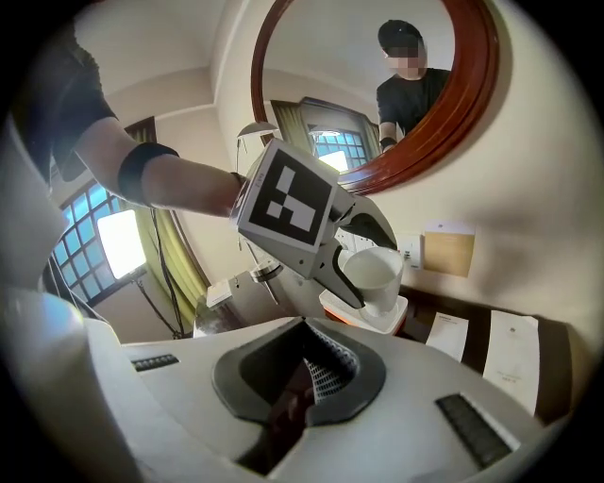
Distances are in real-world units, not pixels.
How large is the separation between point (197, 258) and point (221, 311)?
836mm

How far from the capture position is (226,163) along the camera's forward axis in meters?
1.073

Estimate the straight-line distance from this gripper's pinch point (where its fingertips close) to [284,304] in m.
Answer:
0.337

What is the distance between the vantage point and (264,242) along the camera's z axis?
85 millimetres

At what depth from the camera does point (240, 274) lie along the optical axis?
717 millimetres

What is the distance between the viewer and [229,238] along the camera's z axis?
1.167 metres

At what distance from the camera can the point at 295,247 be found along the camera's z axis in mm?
97

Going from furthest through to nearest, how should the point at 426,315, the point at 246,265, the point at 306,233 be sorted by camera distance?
the point at 246,265, the point at 426,315, the point at 306,233

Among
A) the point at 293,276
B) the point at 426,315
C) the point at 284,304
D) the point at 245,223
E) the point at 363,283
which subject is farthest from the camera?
the point at 293,276

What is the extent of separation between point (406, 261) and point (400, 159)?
0.227 metres

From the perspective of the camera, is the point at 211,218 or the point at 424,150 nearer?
the point at 424,150

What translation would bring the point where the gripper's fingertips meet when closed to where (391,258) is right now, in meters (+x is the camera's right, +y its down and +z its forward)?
(0.129, -0.034, 0.075)

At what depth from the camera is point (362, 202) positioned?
0.161 metres

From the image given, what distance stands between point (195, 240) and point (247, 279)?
29.79 inches

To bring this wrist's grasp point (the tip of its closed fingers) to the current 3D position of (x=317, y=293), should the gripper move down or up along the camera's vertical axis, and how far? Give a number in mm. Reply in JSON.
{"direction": "down", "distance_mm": 97}

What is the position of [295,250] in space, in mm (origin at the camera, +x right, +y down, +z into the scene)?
(-6, 4, 97)

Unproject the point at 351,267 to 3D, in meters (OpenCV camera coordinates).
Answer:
(0.069, 0.034, 0.202)

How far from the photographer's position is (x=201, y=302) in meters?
0.547

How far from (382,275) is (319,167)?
172mm

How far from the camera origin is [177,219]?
0.912m

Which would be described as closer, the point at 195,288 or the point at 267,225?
the point at 267,225

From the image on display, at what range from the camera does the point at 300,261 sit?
0.102 meters

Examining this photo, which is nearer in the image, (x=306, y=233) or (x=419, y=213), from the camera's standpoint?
(x=306, y=233)

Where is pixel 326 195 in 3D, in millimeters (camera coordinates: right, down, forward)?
(16, -36, 101)

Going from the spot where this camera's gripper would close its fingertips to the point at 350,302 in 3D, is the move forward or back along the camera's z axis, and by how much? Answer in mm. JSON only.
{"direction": "forward", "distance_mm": 57}

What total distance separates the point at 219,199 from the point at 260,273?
54.0cm

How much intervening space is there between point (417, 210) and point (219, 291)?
0.760 meters
